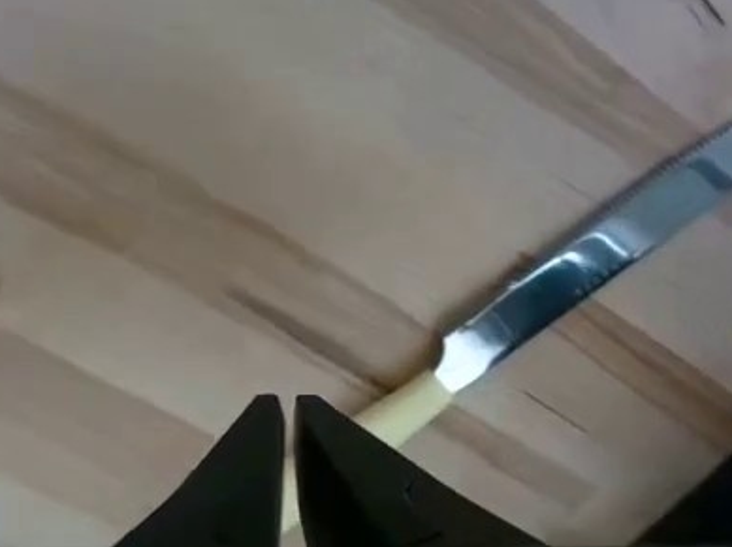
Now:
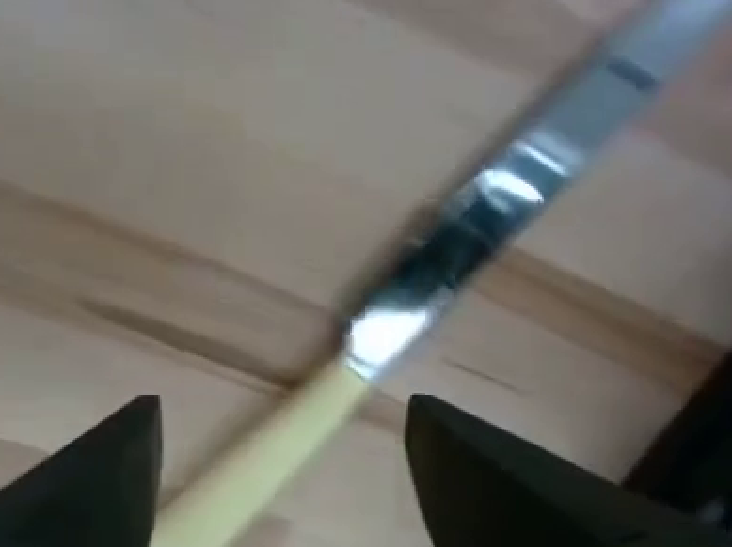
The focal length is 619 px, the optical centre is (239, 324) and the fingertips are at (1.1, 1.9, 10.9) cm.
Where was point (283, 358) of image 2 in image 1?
[384, 365]
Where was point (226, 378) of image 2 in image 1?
[335, 375]
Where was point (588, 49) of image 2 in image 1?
[686, 146]
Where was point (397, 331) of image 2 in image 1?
[482, 358]
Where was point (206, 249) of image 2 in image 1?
[337, 260]
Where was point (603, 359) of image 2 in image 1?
[656, 410]
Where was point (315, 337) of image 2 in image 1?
[415, 351]
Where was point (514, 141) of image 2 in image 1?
[596, 222]
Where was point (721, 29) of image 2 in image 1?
out of view
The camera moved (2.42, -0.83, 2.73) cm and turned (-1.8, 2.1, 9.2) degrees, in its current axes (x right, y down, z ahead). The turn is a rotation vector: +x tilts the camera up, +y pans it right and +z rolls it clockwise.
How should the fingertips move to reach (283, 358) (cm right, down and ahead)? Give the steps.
Match in image 1: (384, 365)
Lens distortion: small
With the camera's turn undone = (384, 365) rotated by (1.8, -2.1, -9.2) degrees = (363, 324)
Parallax in x = 363 - 283 = 80 px
Pixels from centre = 363 - 239 = 124 px
Depth = (focal length * move right - pixels from centre * move ahead) / parallax = (619 * 2.42 - 124 * 2.73) / 80 = (1497.98 - 338.52) / 80 = 1159.46 / 80 = 14.5 cm
Right of the camera = (x - centre x) * depth / focal length = (283 - 239) * 14.5 / 619 = 1.0 cm
Down from the camera = (y - centre y) * depth / focal length = (358 - 324) * 14.5 / 619 = 0.8 cm
From the fingertips = (right, down, depth) - fingertips = (1.0, 0.8, 14.5) - (1.1, 1.9, 10.9) = (-0.1, -1.1, 3.6) cm
Between the fingers? no
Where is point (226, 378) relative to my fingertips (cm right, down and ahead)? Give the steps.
Match in image 1: (335, 375)
Lens distortion: small
With the camera's turn undone = (335, 375) rotated by (1.8, -2.1, -9.2) degrees = (317, 341)
Parallax in x = 317 - 226 = 91 px
Pixels from centre = 317 - 239 = 78 px
Depth = (focal length * move right - pixels from centre * move ahead) / parallax = (619 * 2.42 - 78 * 2.73) / 91 = (1497.98 - 212.94) / 91 = 1285.04 / 91 = 14.1 cm
Right of the camera = (x - centre x) * depth / focal length = (226 - 239) * 14.1 / 619 = -0.3 cm
Down from the camera = (y - centre y) * depth / focal length = (378 - 324) * 14.1 / 619 = 1.2 cm
From the fingertips = (right, down, depth) - fingertips = (-0.3, 1.2, 14.1) - (1.1, 1.9, 10.9) = (-1.4, -0.7, 3.2) cm
Between the fingers? no
